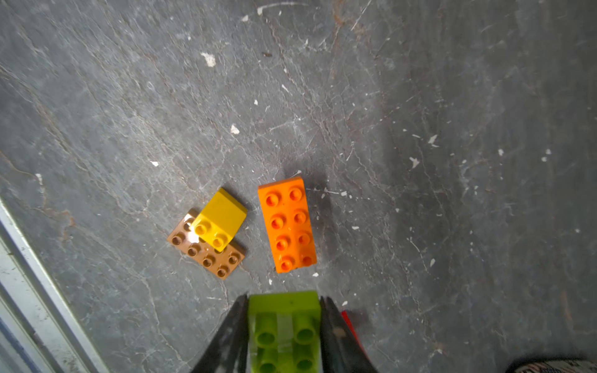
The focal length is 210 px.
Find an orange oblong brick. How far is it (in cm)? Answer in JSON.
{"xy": [287, 223], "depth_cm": 14.7}
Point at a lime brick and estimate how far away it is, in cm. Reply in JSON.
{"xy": [284, 322], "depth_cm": 8.4}
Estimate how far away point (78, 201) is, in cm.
17.5
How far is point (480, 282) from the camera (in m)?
0.241
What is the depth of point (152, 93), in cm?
16.1
